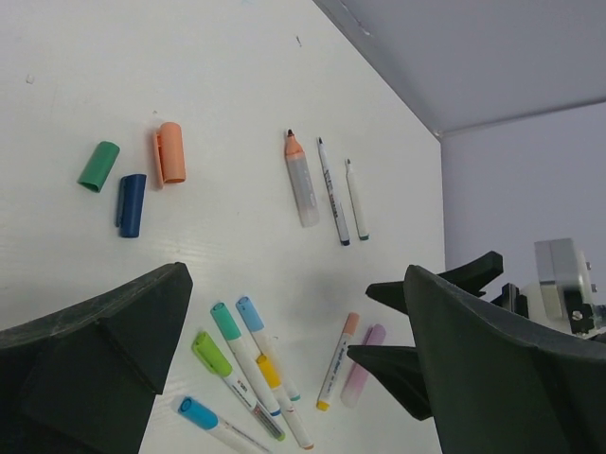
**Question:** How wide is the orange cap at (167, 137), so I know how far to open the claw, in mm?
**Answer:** approx. 18 millimeters

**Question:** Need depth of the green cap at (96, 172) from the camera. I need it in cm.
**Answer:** approx. 21.7 centimeters

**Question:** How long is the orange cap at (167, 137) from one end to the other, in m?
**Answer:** approx. 0.040 meters

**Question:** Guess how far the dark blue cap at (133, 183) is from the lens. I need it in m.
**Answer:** approx. 0.235 meters

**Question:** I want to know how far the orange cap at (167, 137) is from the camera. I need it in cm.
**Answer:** approx. 24.9 centimeters

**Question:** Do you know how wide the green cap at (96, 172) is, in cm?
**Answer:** approx. 1.3 centimeters

